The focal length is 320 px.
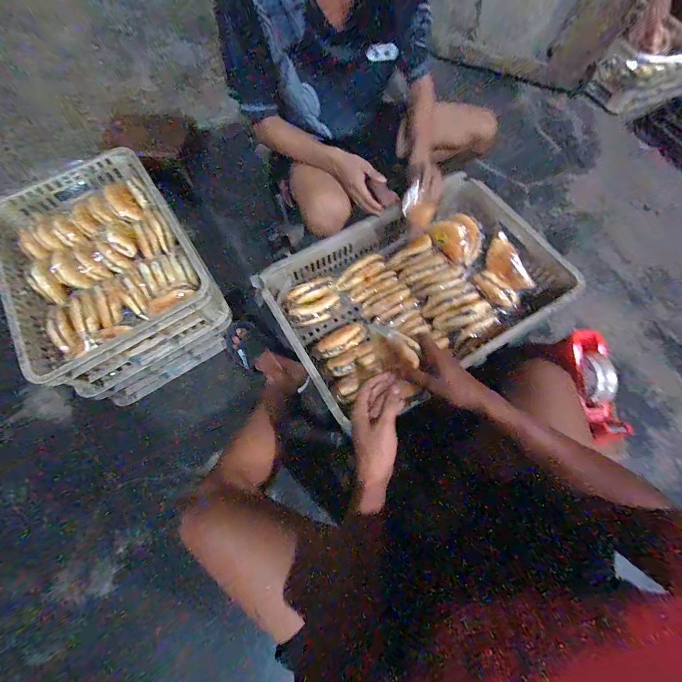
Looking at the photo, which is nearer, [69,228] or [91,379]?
[91,379]

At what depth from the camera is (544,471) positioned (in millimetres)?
399

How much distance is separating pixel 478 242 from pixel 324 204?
407 mm

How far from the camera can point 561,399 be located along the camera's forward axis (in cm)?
62.2

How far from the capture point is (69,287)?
2.811 ft

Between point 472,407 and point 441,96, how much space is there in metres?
0.76

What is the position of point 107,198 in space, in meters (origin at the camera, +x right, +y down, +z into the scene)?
(-0.691, -0.422, 0.942)

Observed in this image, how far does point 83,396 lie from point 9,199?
0.61 m

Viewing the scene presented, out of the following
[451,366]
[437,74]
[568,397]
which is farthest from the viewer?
[437,74]

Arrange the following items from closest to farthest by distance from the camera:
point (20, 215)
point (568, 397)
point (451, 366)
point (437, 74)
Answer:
point (451, 366) < point (568, 397) < point (437, 74) < point (20, 215)

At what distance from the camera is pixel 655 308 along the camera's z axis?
0.59 metres

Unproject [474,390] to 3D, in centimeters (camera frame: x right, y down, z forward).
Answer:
(19.1, 7.1, 45.3)

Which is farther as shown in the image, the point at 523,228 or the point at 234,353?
the point at 234,353

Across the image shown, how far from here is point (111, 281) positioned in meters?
0.80

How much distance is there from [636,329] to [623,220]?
0.690 feet

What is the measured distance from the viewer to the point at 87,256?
0.87 meters

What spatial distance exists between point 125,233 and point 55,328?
12.11 inches

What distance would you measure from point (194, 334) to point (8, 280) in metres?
0.45

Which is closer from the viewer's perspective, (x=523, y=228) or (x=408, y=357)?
(x=408, y=357)

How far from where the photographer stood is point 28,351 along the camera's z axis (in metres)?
0.69

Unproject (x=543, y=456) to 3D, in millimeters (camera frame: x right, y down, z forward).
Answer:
(256, 146, 402)

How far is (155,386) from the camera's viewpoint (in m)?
0.87

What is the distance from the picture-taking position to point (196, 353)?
86.9 cm
